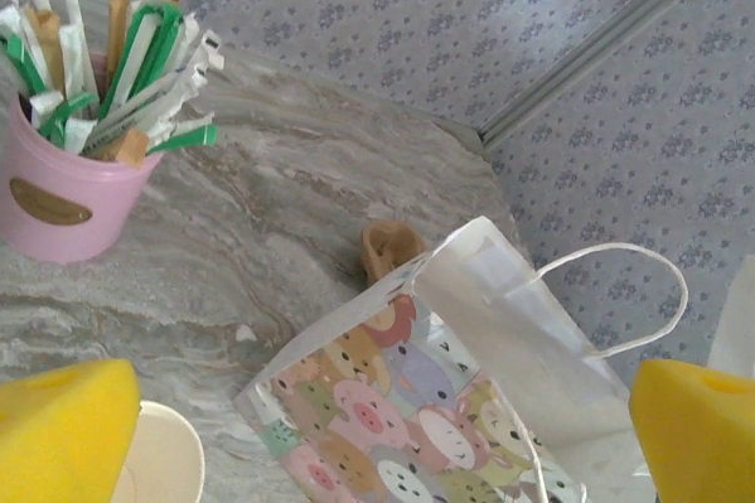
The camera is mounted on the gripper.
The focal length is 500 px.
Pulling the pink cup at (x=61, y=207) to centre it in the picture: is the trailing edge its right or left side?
left
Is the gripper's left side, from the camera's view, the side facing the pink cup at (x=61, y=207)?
yes
